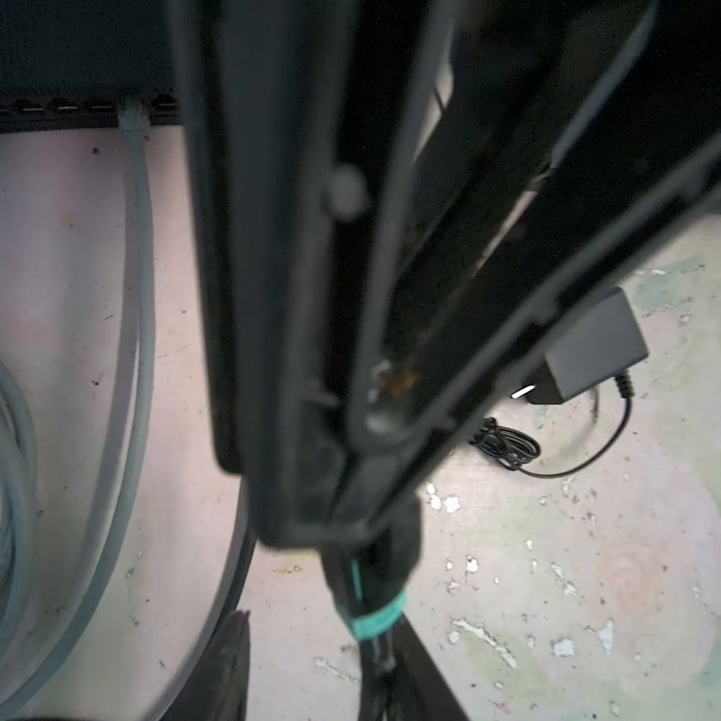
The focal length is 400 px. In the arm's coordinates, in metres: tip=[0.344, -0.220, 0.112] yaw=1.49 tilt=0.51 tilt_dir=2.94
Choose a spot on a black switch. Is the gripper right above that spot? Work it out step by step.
Black switch: at (42, 55)
Going straight down, the gripper lands at: (294, 512)
Offset right in the picture ≈ -0.103 m
Offset up in the picture ≈ 0.184 m
Picture right, in the arm's axes = (cos(yaw), sin(yaw)) = (cos(1.49), sin(1.49)) = (0.081, 0.997)
Picture up, in the arm's axes = (-sin(yaw), cos(yaw)) = (-0.997, 0.081)
Move = offset right * picture right + offset up * picture up = -0.103 * (0.081, 0.997) + 0.184 * (-0.997, 0.081) = (-0.192, -0.088) m
New position = tip + move = (0.344, -0.220) + (-0.192, -0.088) = (0.152, -0.308) m
Distance to move = sqrt((-0.192)^2 + (-0.088)^2) = 0.211 m
Lined up (within 0.02 m)? 0.211 >= 0.02, so no
